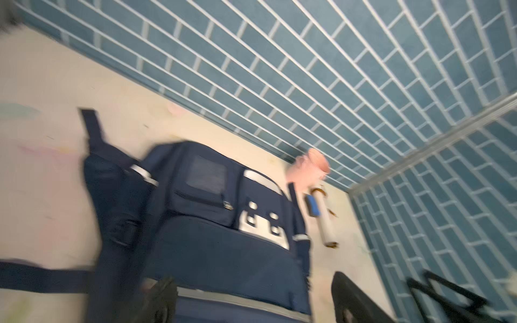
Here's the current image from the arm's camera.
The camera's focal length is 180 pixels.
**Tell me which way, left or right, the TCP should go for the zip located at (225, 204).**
left

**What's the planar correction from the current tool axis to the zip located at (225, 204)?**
left: 1.8 in, down: 4.4 in

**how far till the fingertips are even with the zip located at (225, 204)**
approx. 8.7 in

